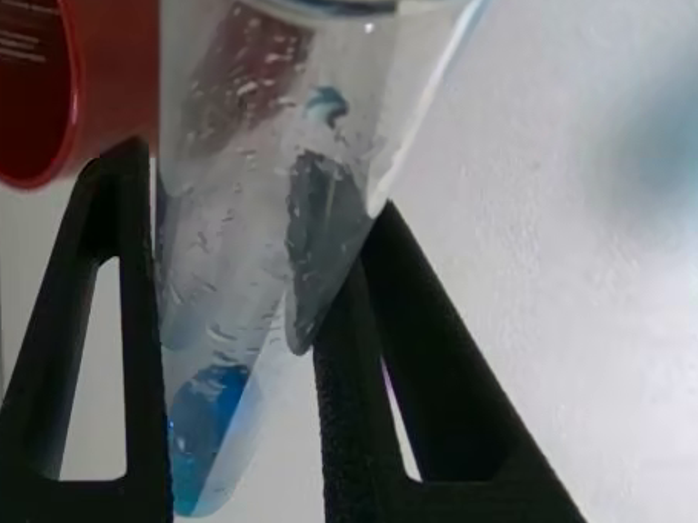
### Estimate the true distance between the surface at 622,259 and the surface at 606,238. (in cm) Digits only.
0.6

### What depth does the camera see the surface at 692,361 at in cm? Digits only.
26.3

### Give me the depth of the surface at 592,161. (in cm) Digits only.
26.6

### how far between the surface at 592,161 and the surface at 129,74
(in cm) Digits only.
12.3

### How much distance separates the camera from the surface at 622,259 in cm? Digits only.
26.9

